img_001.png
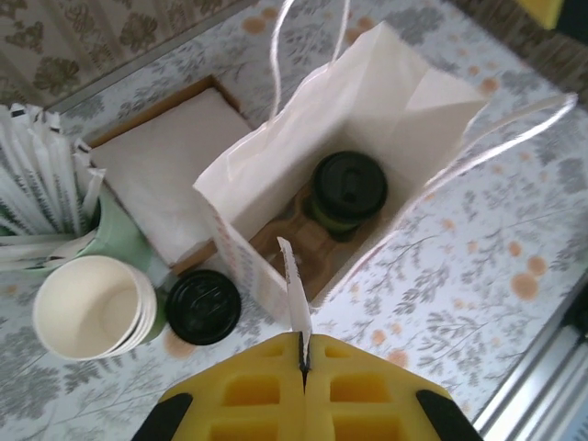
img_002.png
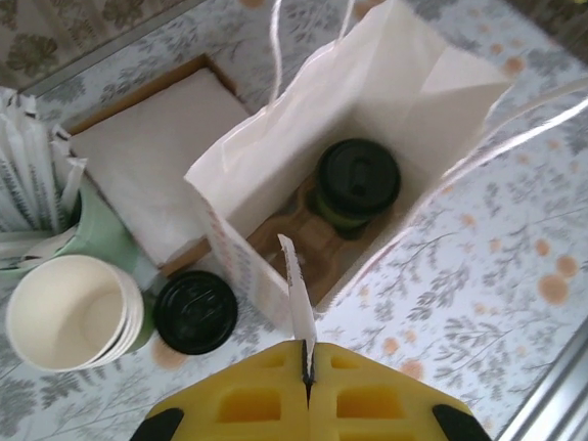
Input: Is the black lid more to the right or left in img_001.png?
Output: Left
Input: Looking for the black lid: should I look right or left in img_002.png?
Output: Left
